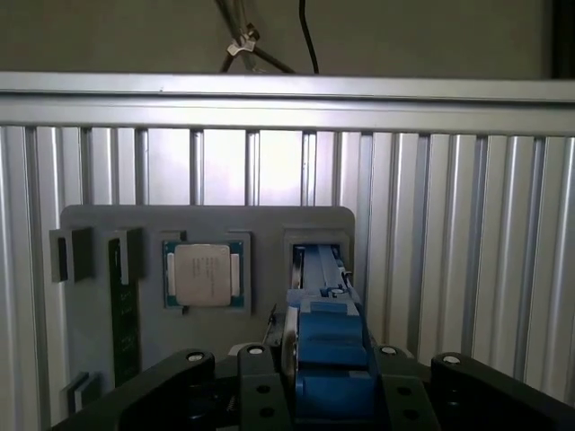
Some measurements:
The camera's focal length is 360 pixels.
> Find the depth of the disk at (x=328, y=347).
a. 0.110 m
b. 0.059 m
a
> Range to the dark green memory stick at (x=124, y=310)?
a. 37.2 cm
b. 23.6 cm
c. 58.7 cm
b
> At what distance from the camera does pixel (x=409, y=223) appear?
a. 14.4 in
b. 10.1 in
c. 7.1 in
b
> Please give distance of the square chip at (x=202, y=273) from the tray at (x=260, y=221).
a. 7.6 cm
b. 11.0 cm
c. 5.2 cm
c
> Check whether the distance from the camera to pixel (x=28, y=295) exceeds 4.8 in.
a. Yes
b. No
a
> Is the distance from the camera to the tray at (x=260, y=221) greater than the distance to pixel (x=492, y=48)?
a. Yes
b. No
b
